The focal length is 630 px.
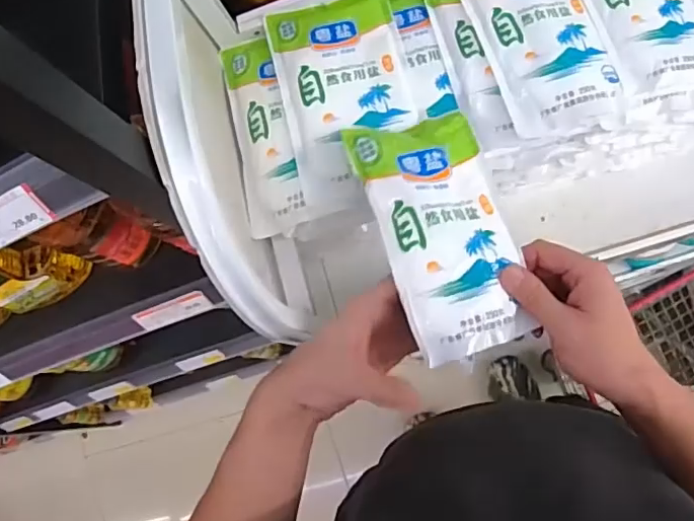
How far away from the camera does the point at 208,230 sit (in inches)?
14.76

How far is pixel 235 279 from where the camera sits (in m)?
0.392

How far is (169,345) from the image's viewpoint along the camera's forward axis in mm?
1086

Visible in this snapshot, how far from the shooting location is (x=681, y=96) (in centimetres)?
46.1

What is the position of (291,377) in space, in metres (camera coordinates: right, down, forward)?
(-0.042, 0.085, 0.451)

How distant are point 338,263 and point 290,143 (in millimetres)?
165

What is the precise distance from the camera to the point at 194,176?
1.202 ft

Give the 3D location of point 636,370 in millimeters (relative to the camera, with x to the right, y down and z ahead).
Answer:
(201, 75, 396)

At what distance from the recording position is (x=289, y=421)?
1.472ft

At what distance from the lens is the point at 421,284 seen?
0.435m

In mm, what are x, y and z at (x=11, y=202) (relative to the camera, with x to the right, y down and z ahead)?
(-216, -40, 357)

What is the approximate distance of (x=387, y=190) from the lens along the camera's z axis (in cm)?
45.6

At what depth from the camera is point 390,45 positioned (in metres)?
0.516
